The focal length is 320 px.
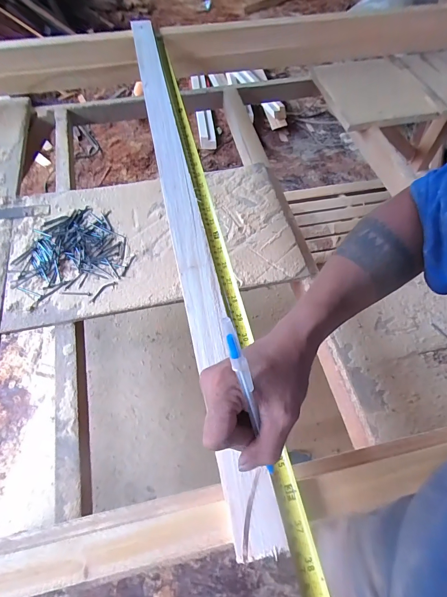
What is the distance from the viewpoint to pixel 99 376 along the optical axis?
1.267 metres

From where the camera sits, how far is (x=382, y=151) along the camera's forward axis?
78.5 cm

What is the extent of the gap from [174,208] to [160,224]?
0.180 m

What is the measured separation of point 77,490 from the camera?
1.354ft

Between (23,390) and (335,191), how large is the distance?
1.390 metres

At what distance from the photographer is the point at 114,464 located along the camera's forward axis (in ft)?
3.718

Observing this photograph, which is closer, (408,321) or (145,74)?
(408,321)

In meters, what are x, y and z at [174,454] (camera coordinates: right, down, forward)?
(-0.175, 0.549, 1.141)

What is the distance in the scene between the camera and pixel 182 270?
15.71 inches

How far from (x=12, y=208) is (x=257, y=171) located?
0.504 meters

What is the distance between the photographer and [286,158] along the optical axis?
1.953 metres

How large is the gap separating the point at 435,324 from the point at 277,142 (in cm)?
180.8

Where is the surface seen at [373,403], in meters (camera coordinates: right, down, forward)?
(0.214, 0.150, 0.461)

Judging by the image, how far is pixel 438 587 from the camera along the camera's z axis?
210 millimetres

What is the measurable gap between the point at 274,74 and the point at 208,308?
2.783 feet

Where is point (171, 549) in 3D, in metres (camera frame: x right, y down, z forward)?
(-0.044, 0.211, 0.272)

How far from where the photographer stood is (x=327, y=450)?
1074 mm

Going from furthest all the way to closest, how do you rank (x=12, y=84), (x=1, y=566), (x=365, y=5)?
(x=365, y=5)
(x=12, y=84)
(x=1, y=566)

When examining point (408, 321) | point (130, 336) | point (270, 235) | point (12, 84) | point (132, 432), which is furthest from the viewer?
point (130, 336)

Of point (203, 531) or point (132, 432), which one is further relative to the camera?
point (132, 432)

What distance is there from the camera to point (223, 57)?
0.829 meters

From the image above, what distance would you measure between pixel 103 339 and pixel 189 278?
1112 millimetres

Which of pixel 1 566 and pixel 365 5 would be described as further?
pixel 365 5
